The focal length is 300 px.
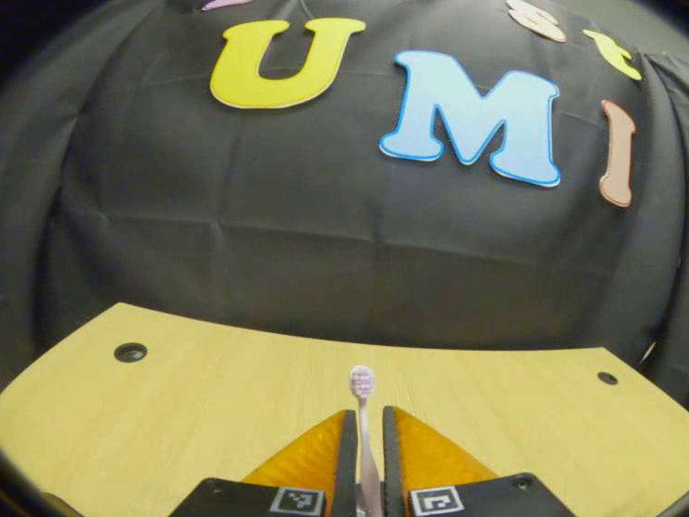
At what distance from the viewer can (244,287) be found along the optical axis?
56.5 cm

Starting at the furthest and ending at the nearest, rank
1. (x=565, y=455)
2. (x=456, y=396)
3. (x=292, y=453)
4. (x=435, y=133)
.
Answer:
(x=435, y=133) > (x=456, y=396) > (x=565, y=455) > (x=292, y=453)

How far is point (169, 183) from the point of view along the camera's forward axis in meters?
0.517

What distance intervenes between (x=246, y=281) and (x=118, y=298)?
37.3cm

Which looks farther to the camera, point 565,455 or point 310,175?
point 310,175

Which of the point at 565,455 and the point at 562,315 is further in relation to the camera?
the point at 562,315

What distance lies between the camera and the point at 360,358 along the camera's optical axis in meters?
0.456

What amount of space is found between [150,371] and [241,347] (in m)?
0.163

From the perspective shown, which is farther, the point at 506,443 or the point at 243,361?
the point at 243,361

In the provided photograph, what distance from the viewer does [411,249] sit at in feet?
1.828

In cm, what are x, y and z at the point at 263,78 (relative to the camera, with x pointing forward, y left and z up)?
(48.0, 17.3, 42.5)

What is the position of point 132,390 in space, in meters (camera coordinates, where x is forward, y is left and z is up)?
(0.270, 0.284, -0.187)

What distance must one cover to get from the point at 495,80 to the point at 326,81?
0.364m

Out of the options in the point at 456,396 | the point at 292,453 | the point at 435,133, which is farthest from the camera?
the point at 435,133

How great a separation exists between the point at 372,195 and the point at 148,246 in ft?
1.620

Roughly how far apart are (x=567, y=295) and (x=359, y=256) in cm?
51.9

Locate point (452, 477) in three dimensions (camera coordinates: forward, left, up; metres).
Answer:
(0.060, -0.032, -0.074)

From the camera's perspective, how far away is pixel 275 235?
1.790ft

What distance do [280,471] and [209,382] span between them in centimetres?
32.7

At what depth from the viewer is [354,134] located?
0.510 m

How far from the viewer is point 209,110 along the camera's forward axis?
48.9 centimetres

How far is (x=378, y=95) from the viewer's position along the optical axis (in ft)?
1.611

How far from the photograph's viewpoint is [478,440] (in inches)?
10.16
